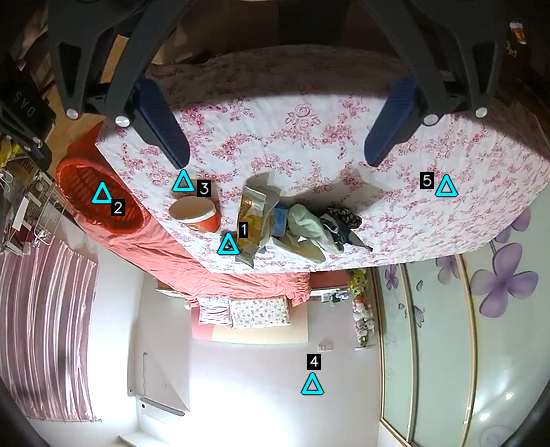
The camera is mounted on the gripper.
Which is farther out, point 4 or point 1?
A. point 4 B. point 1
A.
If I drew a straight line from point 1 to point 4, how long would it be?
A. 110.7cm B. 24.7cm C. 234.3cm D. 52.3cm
C.
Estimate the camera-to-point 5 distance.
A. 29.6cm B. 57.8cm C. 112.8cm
A.
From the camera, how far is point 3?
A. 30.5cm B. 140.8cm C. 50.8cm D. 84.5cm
A.
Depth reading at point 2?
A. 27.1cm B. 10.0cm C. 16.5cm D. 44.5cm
D.
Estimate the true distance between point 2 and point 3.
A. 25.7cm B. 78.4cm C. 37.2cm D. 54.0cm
C.
